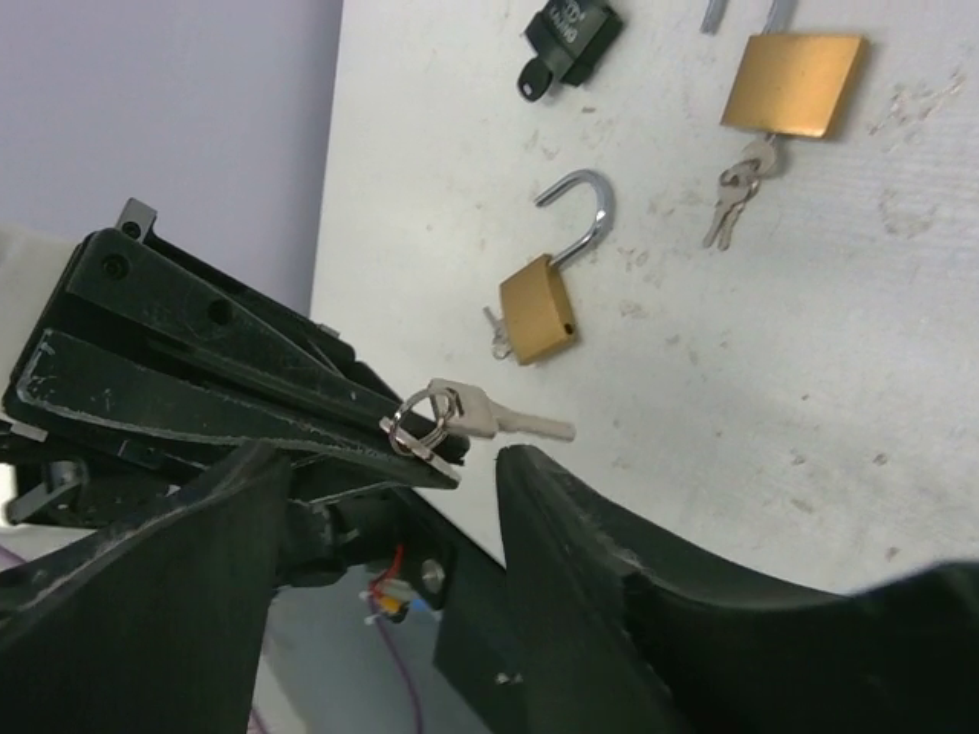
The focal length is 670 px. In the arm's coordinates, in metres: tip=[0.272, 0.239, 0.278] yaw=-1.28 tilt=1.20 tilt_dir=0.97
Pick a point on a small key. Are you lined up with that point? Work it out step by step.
Small key: at (481, 419)
Spot straight below the gripper: (458, 439)
Offset right in the image ~ 0.002 m
Offset up in the image ~ 0.005 m
Image right, in the arm's axes = (cos(yaw), sin(yaw)) = (cos(-1.28), sin(-1.28)) = (0.287, -0.958)
Image up, in the arm's axes = (-sin(yaw), cos(yaw)) = (0.958, 0.287)
Move = offset right * image right + offset up * image up = 0.002 * (0.287, -0.958) + 0.005 * (0.958, 0.287) = (0.005, 0.000) m
New position = tip + move = (0.272, 0.239) + (0.005, 0.000) = (0.277, 0.239) m
Length of the move = sqrt(0.005**2 + 0.000**2) = 0.005 m
Lined up (within 0.02 m)? 0.005 < 0.02, so yes
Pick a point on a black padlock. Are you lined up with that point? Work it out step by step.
Black padlock: at (571, 57)
Spot straight below the gripper: (458, 439)
Offset right in the image ~ -0.183 m (measured parallel to the ground, though from here the point appears right of the landing spot)
Offset up in the image ~ 0.200 m
Image right, in the arm's axes = (cos(yaw), sin(yaw)) = (cos(-1.28), sin(-1.28)) = (0.287, -0.958)
Image up, in the arm's axes = (-sin(yaw), cos(yaw)) = (0.958, 0.287)
Move = offset right * image right + offset up * image up = -0.183 * (0.287, -0.958) + 0.200 * (0.958, 0.287) = (0.139, 0.233) m
New position = tip + move = (0.272, 0.239) + (0.139, 0.233) = (0.411, 0.472) m
Length of the move = sqrt(0.139**2 + 0.233**2) = 0.271 m
Lined up (within 0.02 m)? 0.271 >= 0.02, so no
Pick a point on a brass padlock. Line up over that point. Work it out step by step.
Brass padlock: at (539, 324)
Spot straight below the gripper: (458, 439)
Offset right in the image ~ -0.220 m (measured parallel to the ground, though from here the point appears right of the landing spot)
Offset up in the image ~ 0.027 m
Image right, in the arm's axes = (cos(yaw), sin(yaw)) = (cos(-1.28), sin(-1.28)) = (0.287, -0.958)
Image up, in the arm's axes = (-sin(yaw), cos(yaw)) = (0.958, 0.287)
Move = offset right * image right + offset up * image up = -0.220 * (0.287, -0.958) + 0.027 * (0.958, 0.287) = (-0.037, 0.219) m
New position = tip + move = (0.272, 0.239) + (-0.037, 0.219) = (0.235, 0.458) m
Length of the move = sqrt((-0.037)**2 + 0.219**2) = 0.222 m
Lined up to begin with (within 0.02 m)? 0.222 >= 0.02, so no
